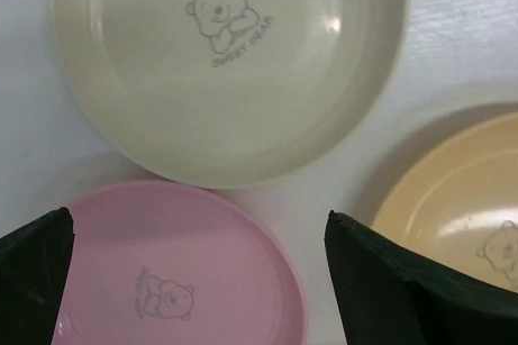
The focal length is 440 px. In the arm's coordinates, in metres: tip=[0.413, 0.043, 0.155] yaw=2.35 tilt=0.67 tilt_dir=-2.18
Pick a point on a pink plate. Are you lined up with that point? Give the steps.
Pink plate: at (183, 320)
Going straight down, the gripper lands at: (238, 150)
Gap right in the picture ≈ -0.041 m
Gap up in the picture ≈ -0.130 m
Picture right, in the arm's axes = (cos(yaw), sin(yaw)) = (cos(2.35), sin(2.35)) = (-0.703, 0.711)
Picture up, in the arm's axes = (-sin(yaw), cos(yaw)) = (-0.711, -0.703)
Move = gap right × picture right + gap up × picture up = -0.041 × (-0.703, 0.711) + (-0.130) × (-0.711, -0.703) = (0.121, 0.062) m
Target = tip + move = (0.413, 0.043) + (0.121, 0.062) = (0.534, 0.105) m
Length of the move = √(0.121² + 0.062²) = 0.136 m
Lined up (within 0.02 m)? 0.136 ≥ 0.02, so no
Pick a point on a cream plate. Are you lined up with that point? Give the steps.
Cream plate: at (230, 26)
Going straight down, the gripper lands at: (238, 150)
Gap right in the picture ≈ -0.005 m
Gap up in the picture ≈ 0.075 m
Picture right, in the arm's axes = (cos(yaw), sin(yaw)) = (cos(2.35), sin(2.35)) = (-0.703, 0.711)
Picture up, in the arm's axes = (-sin(yaw), cos(yaw)) = (-0.711, -0.703)
Move = gap right × picture right + gap up × picture up = -0.005 × (-0.703, 0.711) + 0.075 × (-0.711, -0.703) = (-0.050, -0.056) m
Target = tip + move = (0.413, 0.043) + (-0.050, -0.056) = (0.363, -0.013) m
Length of the move = √((-0.050)² + (-0.056)²) = 0.075 m
Lined up (within 0.02 m)? 0.075 ≥ 0.02, so no
